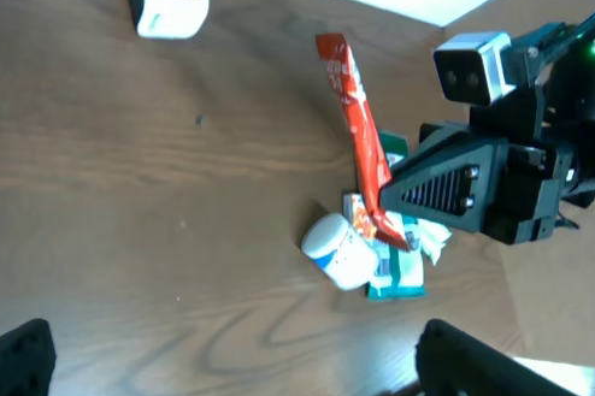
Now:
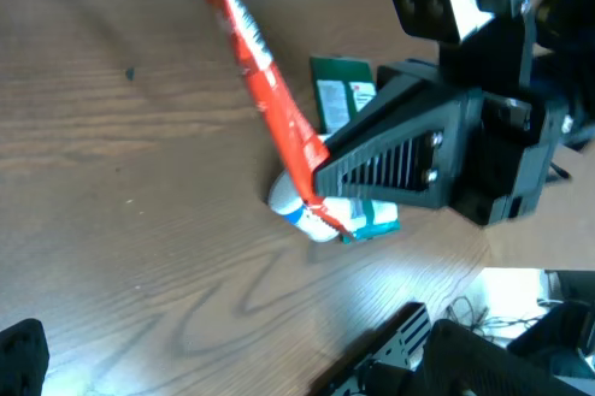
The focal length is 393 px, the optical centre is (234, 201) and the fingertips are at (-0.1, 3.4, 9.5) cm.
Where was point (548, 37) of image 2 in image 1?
[548, 114]
